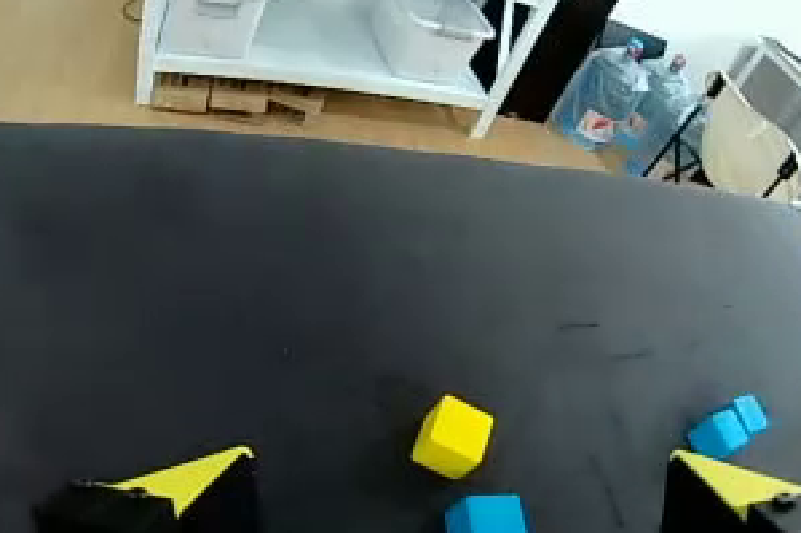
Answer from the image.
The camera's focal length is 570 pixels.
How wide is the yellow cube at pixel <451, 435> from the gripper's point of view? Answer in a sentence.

The yellow cube at pixel <451, 435> has a width of 1.4 inches.

